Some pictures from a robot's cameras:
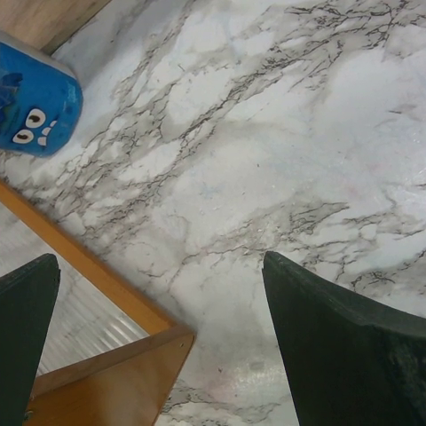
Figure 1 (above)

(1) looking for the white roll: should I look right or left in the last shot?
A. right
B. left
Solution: B
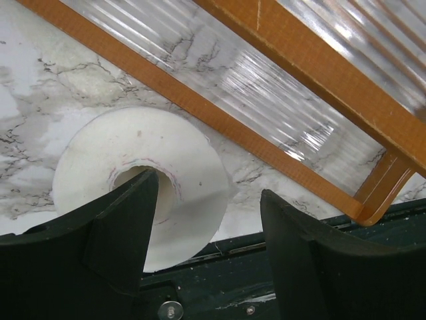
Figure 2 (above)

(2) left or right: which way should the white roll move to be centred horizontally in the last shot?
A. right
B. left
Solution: A
